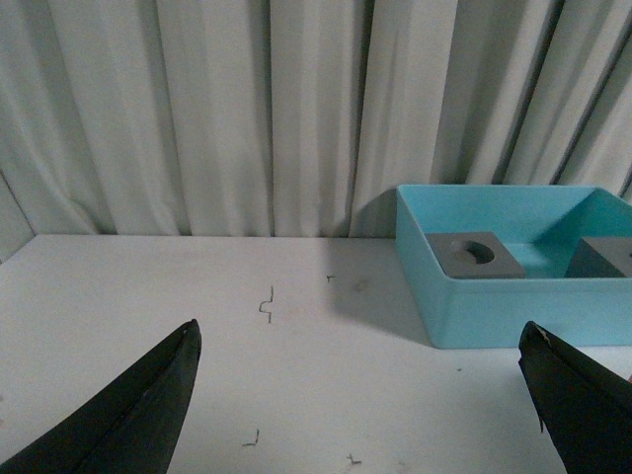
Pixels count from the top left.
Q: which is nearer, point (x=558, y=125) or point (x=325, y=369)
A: Point (x=325, y=369).
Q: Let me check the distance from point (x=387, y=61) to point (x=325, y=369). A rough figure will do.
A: 36 centimetres.
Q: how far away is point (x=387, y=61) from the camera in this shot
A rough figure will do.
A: 47 centimetres.
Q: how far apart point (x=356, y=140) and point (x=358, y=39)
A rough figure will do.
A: 13 centimetres.
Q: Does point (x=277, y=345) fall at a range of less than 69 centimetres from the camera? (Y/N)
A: Y.
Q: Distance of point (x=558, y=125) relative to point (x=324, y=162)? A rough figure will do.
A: 32 centimetres.
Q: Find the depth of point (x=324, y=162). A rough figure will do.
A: 57 centimetres.
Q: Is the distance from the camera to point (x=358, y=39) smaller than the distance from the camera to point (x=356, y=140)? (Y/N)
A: Y.
